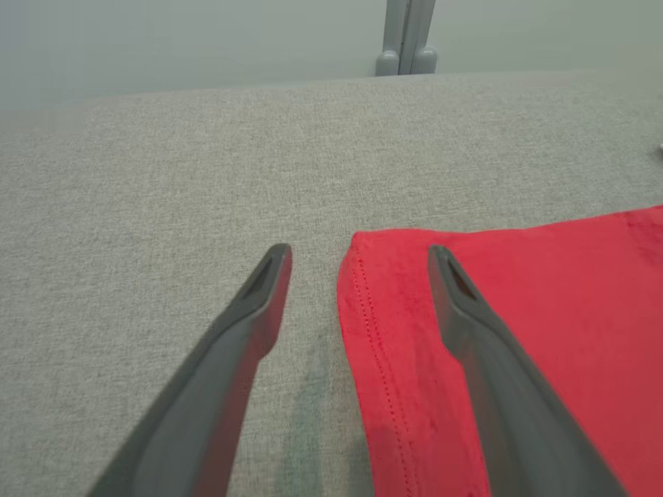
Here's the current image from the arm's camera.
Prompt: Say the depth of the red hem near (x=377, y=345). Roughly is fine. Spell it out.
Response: Sixteen centimetres.

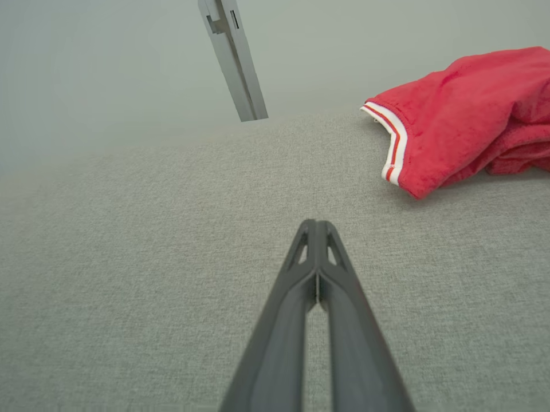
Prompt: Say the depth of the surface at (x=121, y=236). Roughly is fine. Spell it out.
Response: Twenty-seven centimetres.

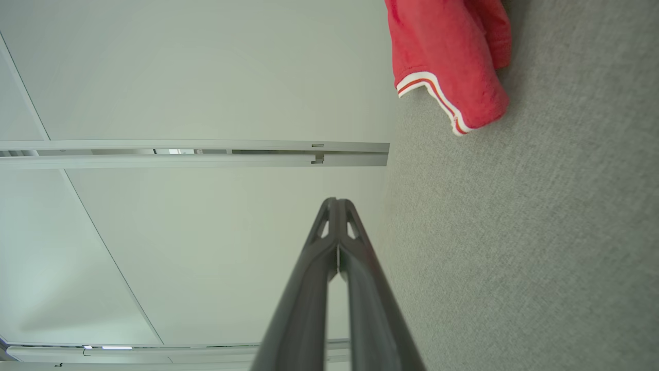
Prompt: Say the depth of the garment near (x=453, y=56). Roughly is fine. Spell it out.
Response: Fifteen centimetres.

